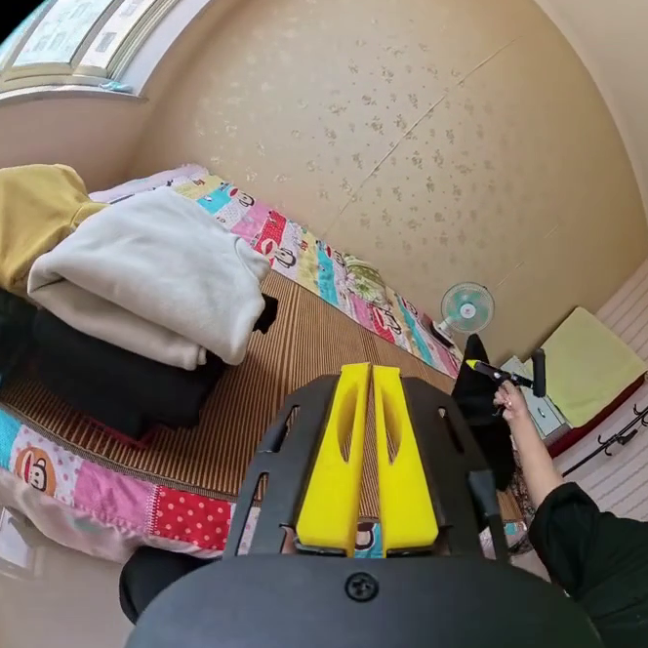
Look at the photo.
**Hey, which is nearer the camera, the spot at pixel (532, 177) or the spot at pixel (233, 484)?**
The closer one is the spot at pixel (233, 484).

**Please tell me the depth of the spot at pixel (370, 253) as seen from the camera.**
Around 7.1 ft.

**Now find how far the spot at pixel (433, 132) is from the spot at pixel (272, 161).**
It's about 3.8 ft.

